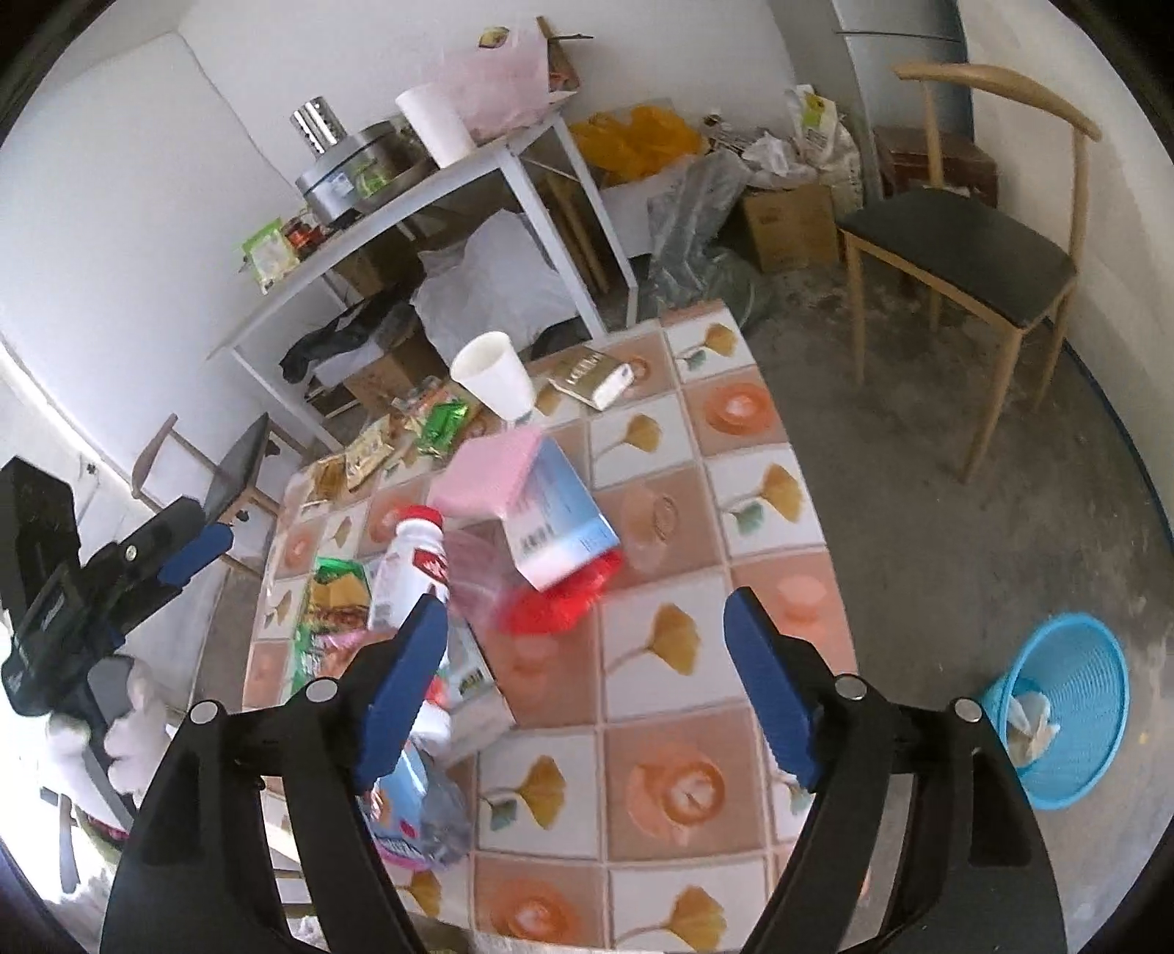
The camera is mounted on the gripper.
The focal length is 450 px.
Of the red cap and the flat gold pack, the camera is closer to the red cap.
The white paper cup is roughly 6.3 centimetres across.
Between the blue-and-white box and the tabletop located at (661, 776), the more distant from the lens is the blue-and-white box.
Judging by eye, the white paper cup is 44.5 centimetres from the camera.
The segment joining the flat gold pack located at (594, 379) and the tabletop has a length of 35.7 centimetres.
